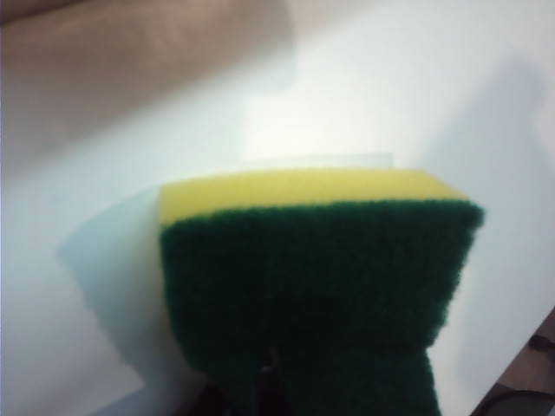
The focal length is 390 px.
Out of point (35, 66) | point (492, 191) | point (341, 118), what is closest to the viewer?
point (35, 66)

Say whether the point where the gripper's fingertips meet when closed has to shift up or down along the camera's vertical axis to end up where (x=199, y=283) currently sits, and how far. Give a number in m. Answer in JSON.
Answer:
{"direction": "up", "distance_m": 0.021}

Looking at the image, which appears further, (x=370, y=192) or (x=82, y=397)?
(x=370, y=192)

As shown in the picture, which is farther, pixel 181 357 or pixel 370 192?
pixel 370 192

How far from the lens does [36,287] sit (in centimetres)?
8.1

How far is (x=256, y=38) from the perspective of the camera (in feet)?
0.32

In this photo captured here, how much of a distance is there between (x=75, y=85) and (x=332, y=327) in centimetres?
7.7

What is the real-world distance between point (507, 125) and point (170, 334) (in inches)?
5.16

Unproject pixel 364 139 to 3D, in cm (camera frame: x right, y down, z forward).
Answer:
(2.3, -2.0, 11.4)

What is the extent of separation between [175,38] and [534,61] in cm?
13.0

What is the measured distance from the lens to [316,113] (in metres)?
0.11

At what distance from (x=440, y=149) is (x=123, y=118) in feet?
0.31

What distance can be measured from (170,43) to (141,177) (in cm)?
3.0

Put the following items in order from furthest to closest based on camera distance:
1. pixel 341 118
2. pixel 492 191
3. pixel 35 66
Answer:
1. pixel 492 191
2. pixel 341 118
3. pixel 35 66

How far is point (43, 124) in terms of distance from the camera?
0.08 meters

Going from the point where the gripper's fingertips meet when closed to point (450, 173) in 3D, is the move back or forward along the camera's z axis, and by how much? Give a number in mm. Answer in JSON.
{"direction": "forward", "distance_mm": 36}

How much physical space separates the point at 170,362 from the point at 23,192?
4.9 cm

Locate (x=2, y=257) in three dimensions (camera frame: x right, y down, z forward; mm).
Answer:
(-56, 10, 78)

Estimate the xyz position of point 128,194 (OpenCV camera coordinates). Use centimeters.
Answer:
(-3.4, -0.3, 8.7)

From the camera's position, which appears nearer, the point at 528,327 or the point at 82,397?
the point at 82,397

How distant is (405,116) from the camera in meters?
0.12

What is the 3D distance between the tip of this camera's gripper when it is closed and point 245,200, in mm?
40

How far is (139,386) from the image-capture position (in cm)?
9.2

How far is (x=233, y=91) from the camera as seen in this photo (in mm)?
96

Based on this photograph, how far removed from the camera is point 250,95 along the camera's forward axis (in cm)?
9.8

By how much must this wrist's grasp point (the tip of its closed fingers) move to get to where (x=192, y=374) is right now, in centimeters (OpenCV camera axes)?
(-1.3, 0.3, 0.2)

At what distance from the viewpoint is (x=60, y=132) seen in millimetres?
80
